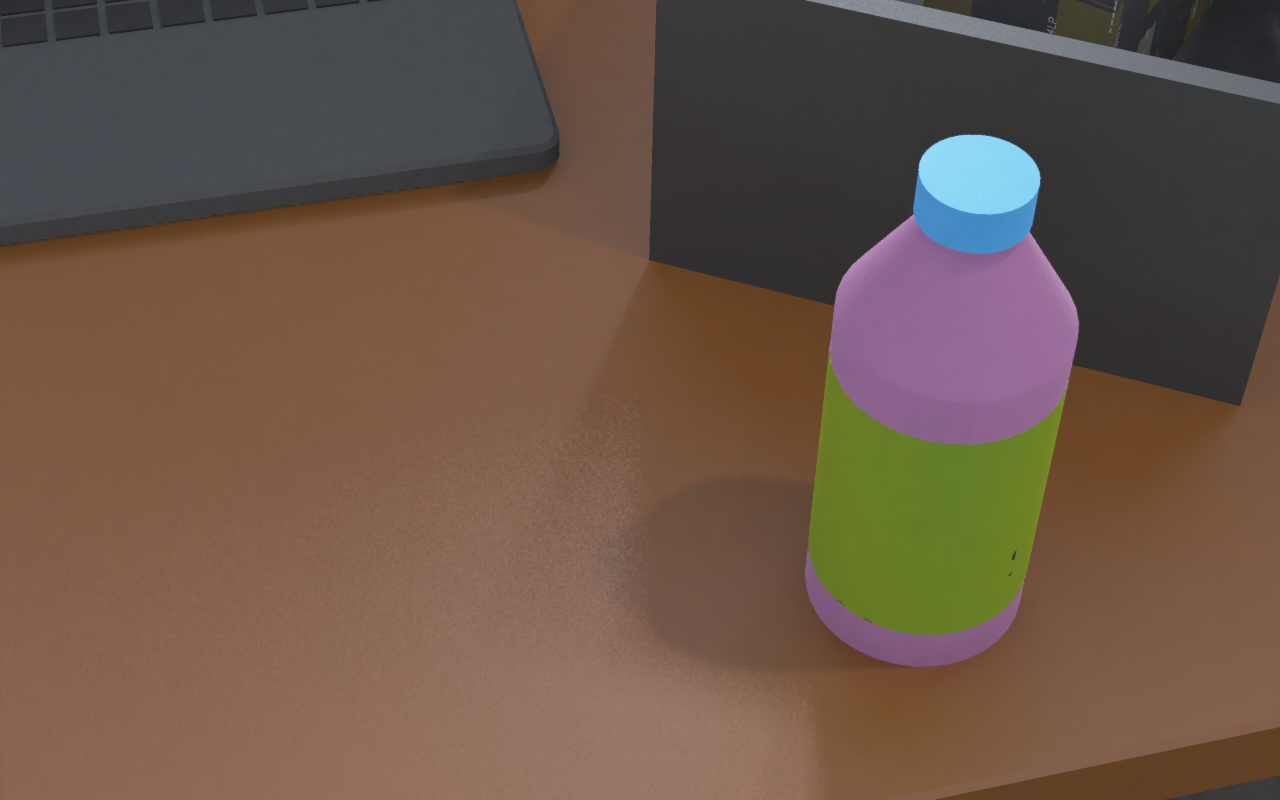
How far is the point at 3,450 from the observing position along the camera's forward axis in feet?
2.336

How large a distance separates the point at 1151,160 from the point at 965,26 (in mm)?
68

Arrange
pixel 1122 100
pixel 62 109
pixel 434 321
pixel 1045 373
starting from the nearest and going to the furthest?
1. pixel 1045 373
2. pixel 1122 100
3. pixel 434 321
4. pixel 62 109

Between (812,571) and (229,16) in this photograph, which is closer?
(812,571)

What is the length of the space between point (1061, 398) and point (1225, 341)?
136 millimetres

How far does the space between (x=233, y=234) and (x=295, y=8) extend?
0.364 feet

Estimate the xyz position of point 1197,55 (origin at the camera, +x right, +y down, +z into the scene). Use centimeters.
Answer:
(20.8, -12.8, 85.5)

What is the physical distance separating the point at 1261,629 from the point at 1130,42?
220 millimetres

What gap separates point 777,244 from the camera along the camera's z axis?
752mm

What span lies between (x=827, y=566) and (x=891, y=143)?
13.9 cm

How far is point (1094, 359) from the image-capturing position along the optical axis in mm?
741

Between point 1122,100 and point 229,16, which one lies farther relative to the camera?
point 229,16

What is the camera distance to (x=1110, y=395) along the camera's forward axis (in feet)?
2.417

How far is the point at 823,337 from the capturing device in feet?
2.469

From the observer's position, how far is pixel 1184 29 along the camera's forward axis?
2.789 feet

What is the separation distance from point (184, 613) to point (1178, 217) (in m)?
0.318

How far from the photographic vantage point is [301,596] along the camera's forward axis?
0.674 meters

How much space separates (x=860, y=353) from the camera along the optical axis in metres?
0.590

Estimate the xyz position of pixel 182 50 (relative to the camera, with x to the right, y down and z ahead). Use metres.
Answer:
(-0.166, -0.127, 0.831)

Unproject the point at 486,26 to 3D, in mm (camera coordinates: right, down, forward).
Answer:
(-57, -138, 844)

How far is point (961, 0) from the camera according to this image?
2.557 ft

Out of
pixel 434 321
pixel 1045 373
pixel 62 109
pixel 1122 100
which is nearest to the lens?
pixel 1045 373
